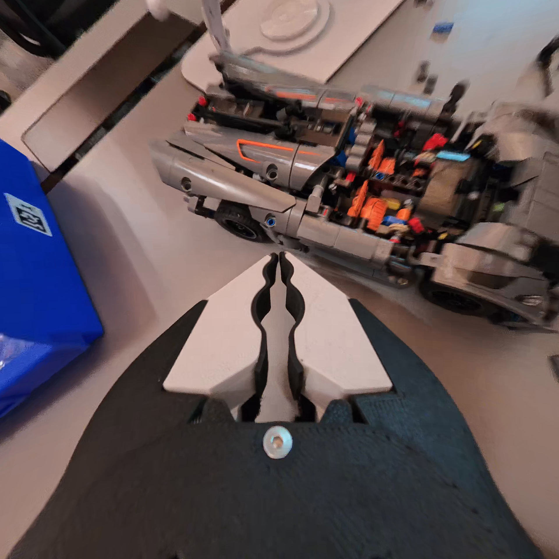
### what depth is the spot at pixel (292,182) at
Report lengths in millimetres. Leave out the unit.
144

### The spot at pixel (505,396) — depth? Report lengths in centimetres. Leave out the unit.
15.0

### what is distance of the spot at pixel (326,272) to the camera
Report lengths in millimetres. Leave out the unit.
190

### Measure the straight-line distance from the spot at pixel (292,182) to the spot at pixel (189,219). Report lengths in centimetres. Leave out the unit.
12.7

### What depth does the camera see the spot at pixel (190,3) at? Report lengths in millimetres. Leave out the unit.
301

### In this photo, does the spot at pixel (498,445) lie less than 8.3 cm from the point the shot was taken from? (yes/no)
No

